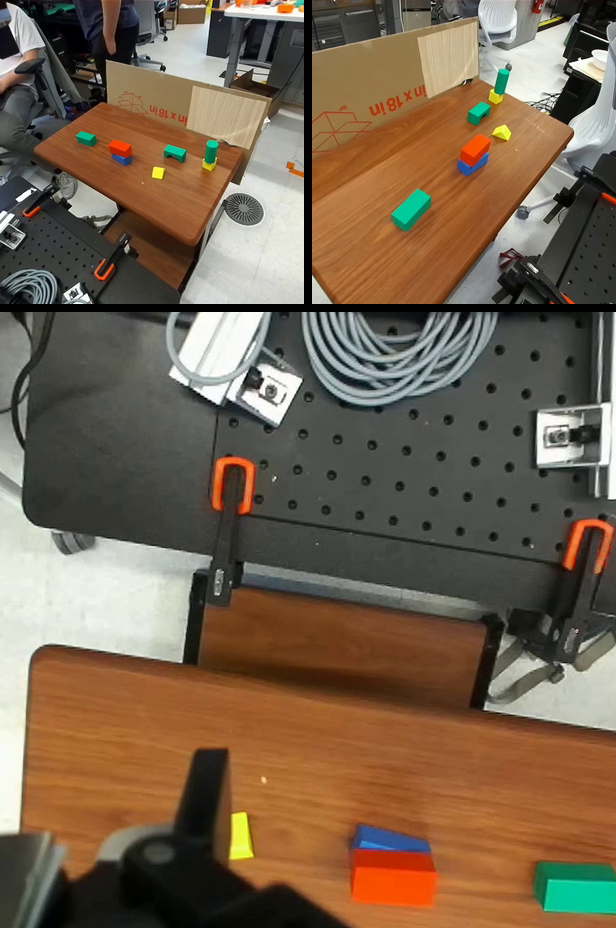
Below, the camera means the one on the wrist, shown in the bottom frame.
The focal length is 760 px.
How far away from the viewer does the black perforated bench at <395, 467> sit?
Approximately 22 in.

Does the width of the orange block at <393, 877> exceed 3 in?
No.

How long would a straight line from the orange block at <393, 877> to the black perforated bench at <395, 467> be?
Approximately 12 in.

